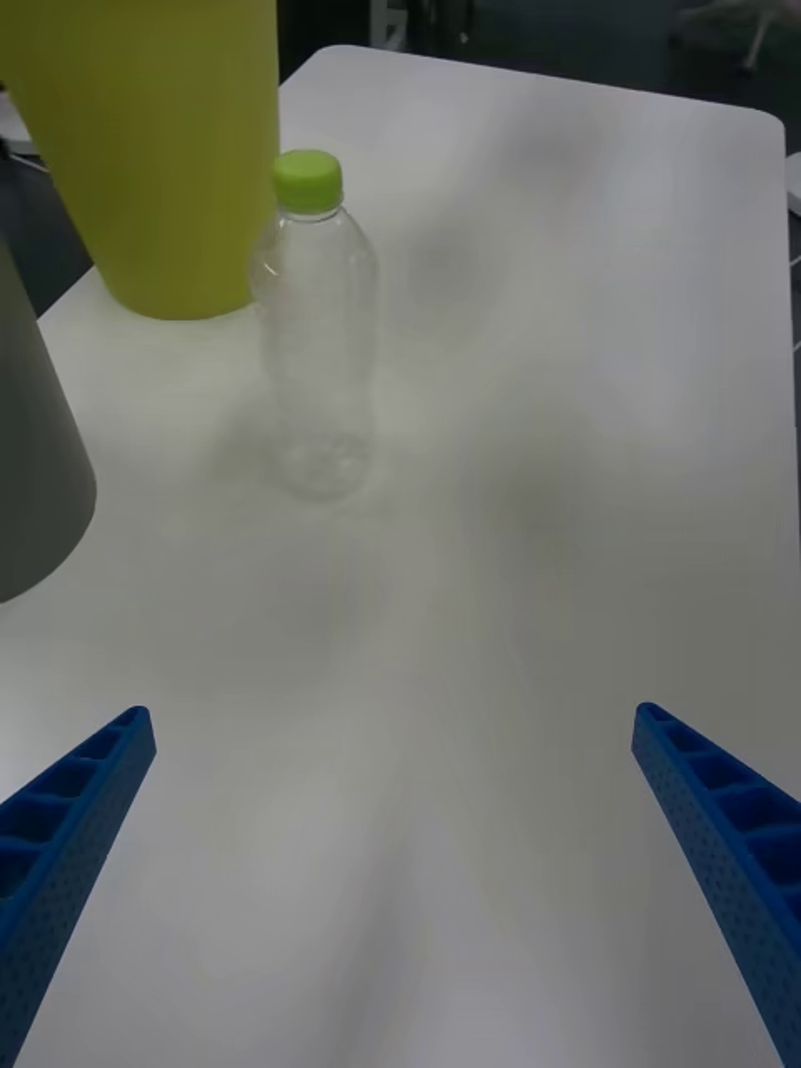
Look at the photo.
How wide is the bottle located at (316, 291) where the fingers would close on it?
6.1 centimeters
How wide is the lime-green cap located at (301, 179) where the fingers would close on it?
2.9 centimeters
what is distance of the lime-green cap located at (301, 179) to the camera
28.1 centimeters
